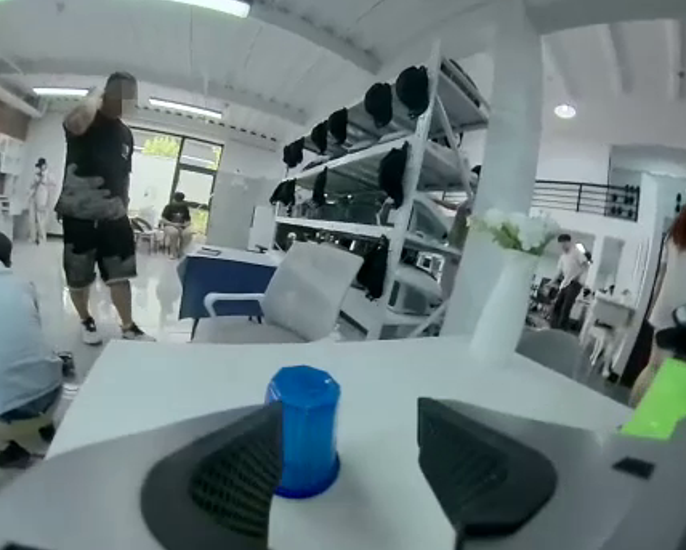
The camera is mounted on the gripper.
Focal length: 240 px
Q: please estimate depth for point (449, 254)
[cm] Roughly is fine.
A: ~128 cm
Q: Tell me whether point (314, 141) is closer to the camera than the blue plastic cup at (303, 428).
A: no
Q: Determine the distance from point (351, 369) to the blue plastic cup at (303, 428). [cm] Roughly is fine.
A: ~20 cm
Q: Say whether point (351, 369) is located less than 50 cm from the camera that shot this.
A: yes
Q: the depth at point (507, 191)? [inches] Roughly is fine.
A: ~39 in
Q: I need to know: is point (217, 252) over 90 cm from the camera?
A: yes
